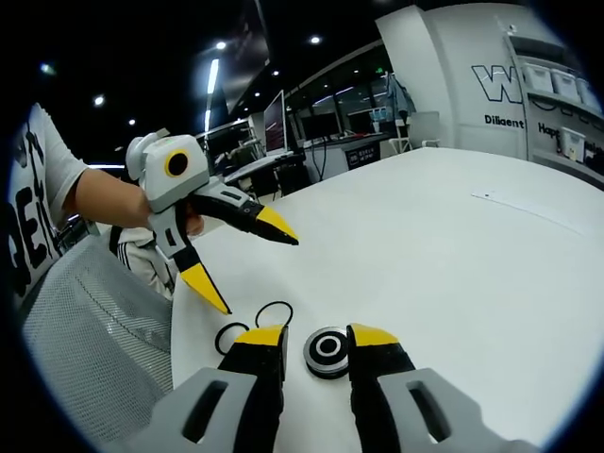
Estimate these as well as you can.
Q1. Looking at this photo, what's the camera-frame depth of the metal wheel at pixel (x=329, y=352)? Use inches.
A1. Around 5.1 in

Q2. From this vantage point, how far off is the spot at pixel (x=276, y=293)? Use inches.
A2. Around 9.1 in

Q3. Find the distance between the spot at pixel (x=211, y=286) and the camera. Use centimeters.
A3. Around 13.8 cm

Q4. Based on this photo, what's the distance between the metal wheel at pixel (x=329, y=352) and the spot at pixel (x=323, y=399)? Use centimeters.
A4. Around 4.0 cm

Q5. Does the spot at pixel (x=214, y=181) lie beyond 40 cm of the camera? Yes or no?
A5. No

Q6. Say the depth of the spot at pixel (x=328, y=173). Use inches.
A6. Around 82.9 in

